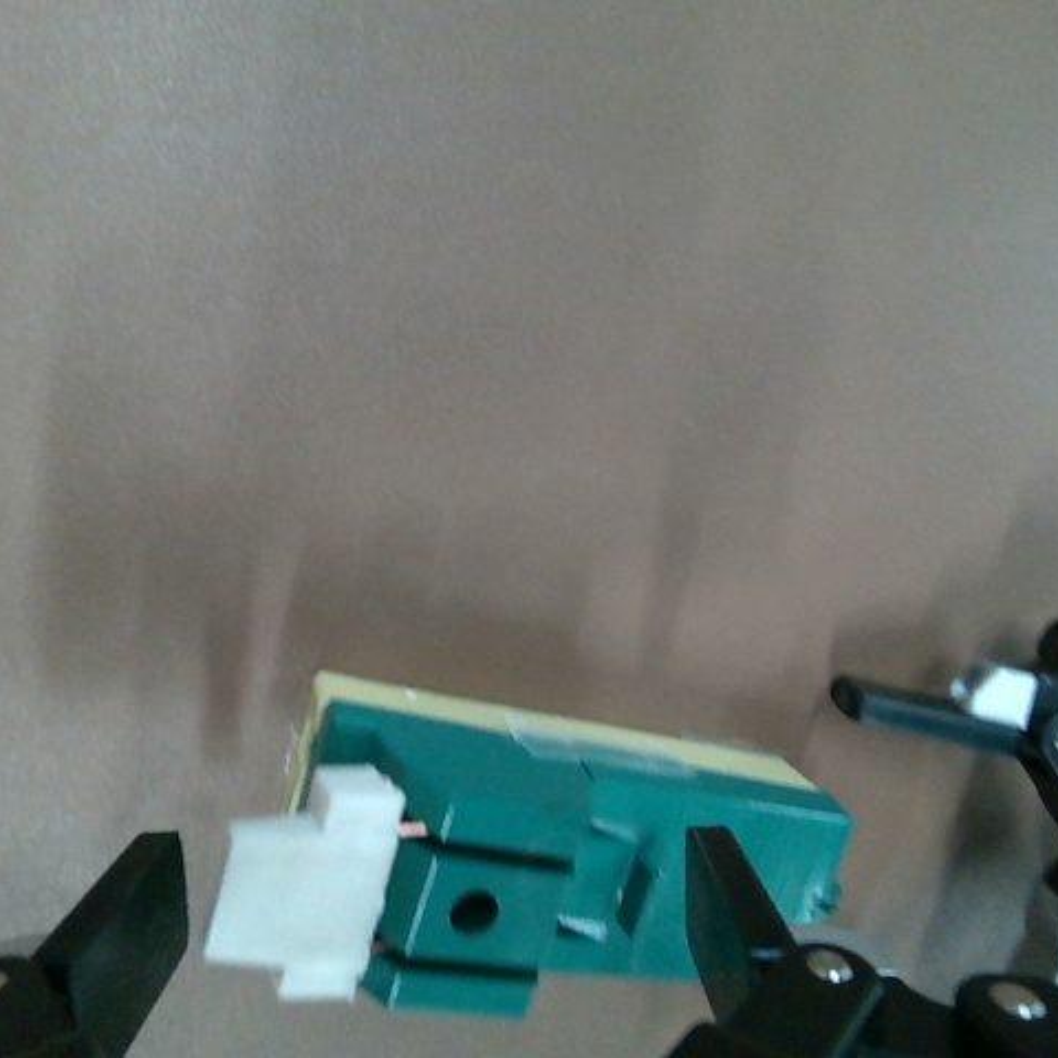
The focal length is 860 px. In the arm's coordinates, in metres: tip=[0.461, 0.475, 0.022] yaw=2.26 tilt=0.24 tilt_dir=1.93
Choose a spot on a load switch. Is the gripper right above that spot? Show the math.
Load switch: at (543, 871)
Where the gripper would land: (436, 842)
Error right in the picture ≈ 0.016 m
Error up in the picture ≈ 0.004 m
Picture right, in the arm's axes = (cos(yaw), sin(yaw)) = (cos(2.26), sin(2.26)) = (-0.636, 0.772)
Picture up, in the arm's axes = (-sin(yaw), cos(yaw)) = (-0.772, -0.636)
Move = error right · picture right + error up · picture up = 0.016 · (-0.636, 0.772) + 0.004 · (-0.772, -0.636) = (-0.013, 0.010) m
Goal = tip + move = (0.461, 0.475) + (-0.013, 0.010) = (0.448, 0.485) m
Distance to move = √((-0.013)² + 0.010²) = 0.016 m
Lined up (within 0.02 m)? 0.016 < 0.02, so yes
